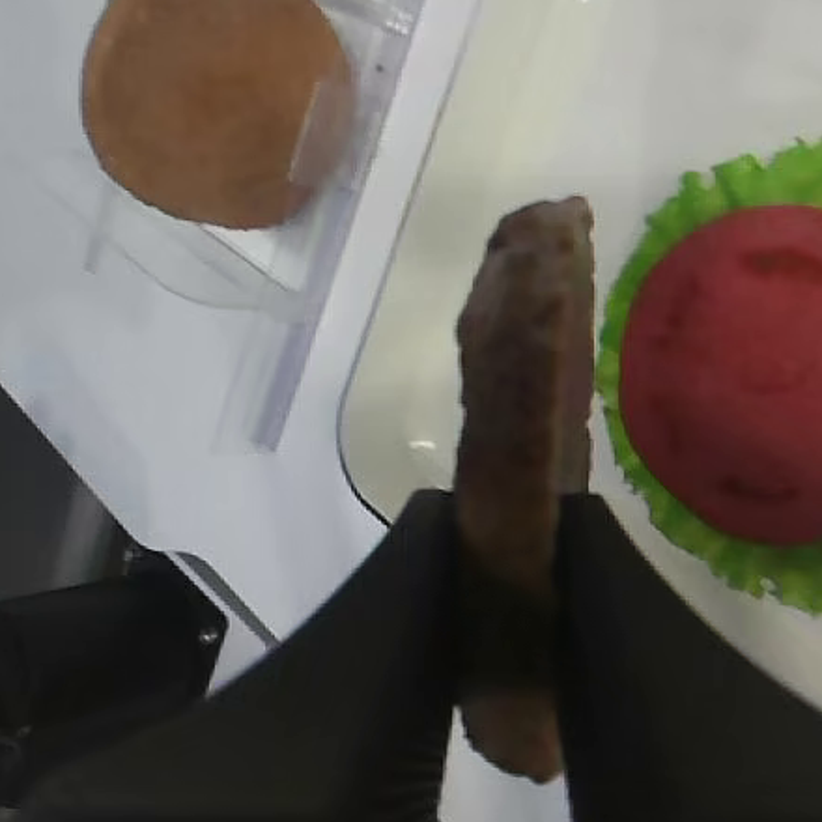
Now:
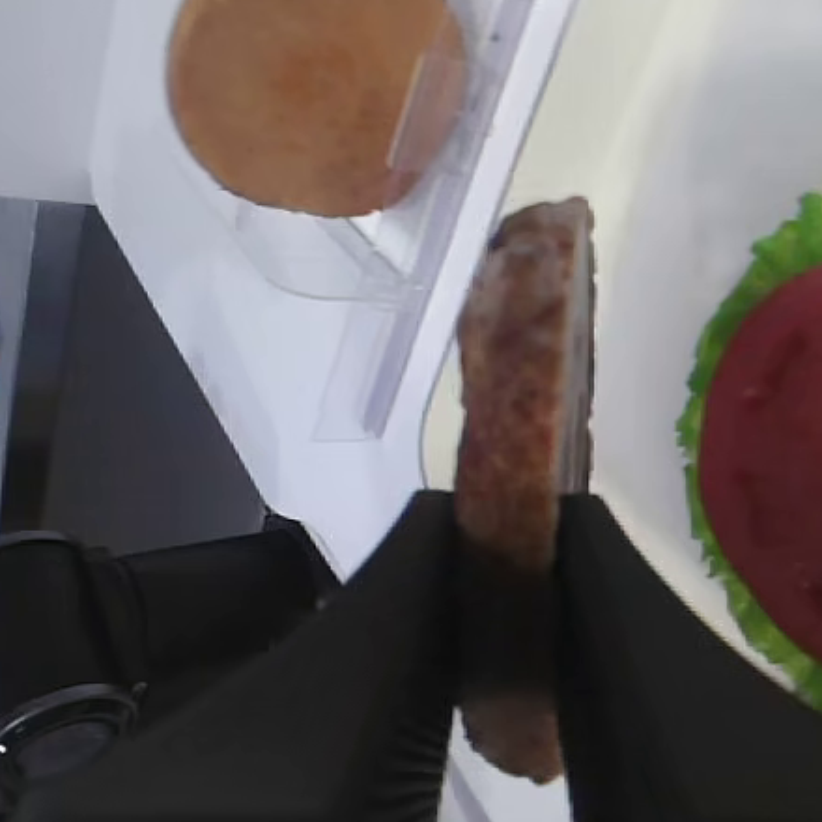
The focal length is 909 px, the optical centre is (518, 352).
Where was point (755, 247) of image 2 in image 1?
[648, 220]
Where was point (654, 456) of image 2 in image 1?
hidden
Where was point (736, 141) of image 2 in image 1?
[615, 143]
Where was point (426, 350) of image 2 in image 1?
[321, 356]
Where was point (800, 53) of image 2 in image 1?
[664, 70]
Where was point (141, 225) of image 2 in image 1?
out of view
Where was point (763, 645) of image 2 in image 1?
[682, 540]
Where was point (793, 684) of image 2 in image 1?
[705, 570]
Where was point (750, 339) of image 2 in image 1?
[652, 290]
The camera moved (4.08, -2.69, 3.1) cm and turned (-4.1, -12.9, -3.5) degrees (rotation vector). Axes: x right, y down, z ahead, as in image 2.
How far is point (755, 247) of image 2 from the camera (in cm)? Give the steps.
Match in image 1: (648, 220)
Lens distortion: small
Without the rotation = (648, 220) rotated by (4.1, 12.9, 3.5) degrees = (882, 158)
Parallax in x = 882 - 755 = 127 px
Pixels from centre = 882 - 518 = 364 px
Depth = (focal length × move right - pixels from centre × move ahead) / parallax = (909 × 4.08 - 364 × 3.1) / 127 = (3708.72 - 1128.4) / 127 = 2580.32 / 127 = 20.3 cm
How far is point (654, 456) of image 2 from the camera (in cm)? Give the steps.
Match in image 1: hidden, so can't triangulate
Depth by eye ≈ 25.4 cm
